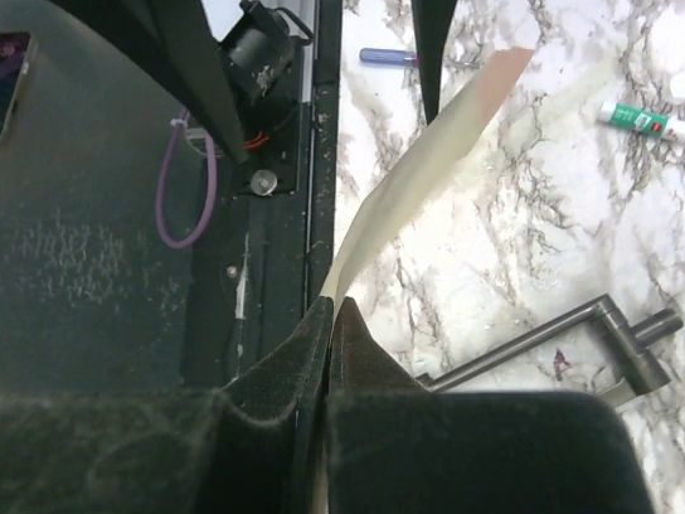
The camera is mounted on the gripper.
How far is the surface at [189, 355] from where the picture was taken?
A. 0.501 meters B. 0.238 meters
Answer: A. 0.501 meters
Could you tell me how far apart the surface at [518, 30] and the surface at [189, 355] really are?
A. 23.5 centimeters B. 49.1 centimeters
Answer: B. 49.1 centimeters
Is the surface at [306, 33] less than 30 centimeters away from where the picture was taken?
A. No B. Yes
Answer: A. No
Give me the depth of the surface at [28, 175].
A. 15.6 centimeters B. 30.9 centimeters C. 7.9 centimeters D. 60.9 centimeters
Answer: D. 60.9 centimeters
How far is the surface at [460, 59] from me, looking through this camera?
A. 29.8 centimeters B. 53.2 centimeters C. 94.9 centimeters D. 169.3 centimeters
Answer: B. 53.2 centimeters
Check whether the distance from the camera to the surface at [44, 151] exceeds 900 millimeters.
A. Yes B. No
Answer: B. No
